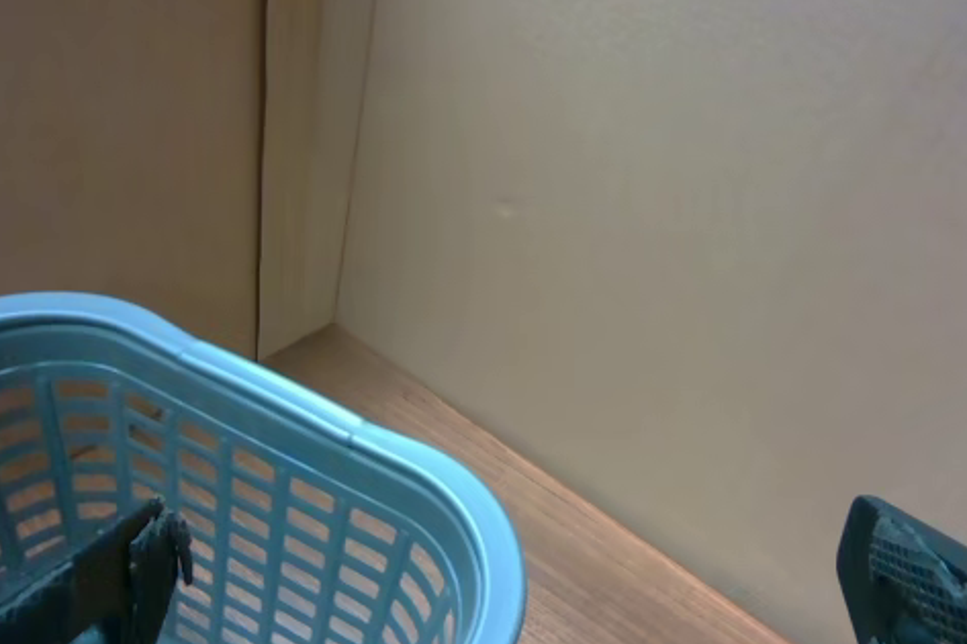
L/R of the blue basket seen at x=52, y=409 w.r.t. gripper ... left
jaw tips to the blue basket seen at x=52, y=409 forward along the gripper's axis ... 21.4cm
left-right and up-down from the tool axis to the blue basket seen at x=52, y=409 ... left: 24.1cm, then down: 13.2cm
